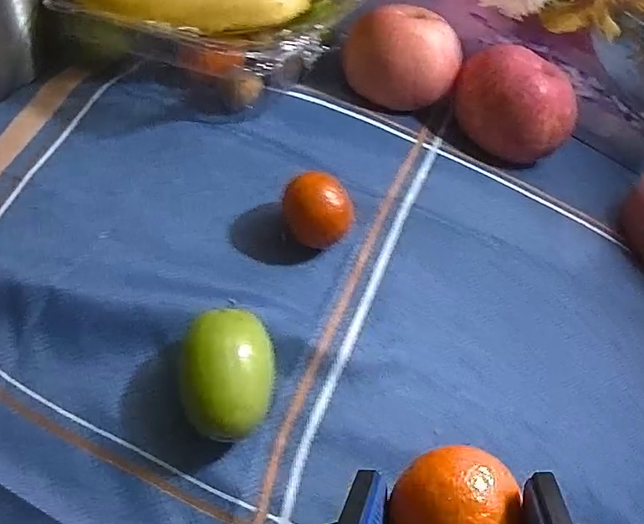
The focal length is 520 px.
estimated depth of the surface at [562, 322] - 25cm
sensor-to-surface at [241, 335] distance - 19cm
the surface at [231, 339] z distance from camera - 19cm
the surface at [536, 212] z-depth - 29cm
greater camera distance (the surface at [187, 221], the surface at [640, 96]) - The surface at [640, 96]
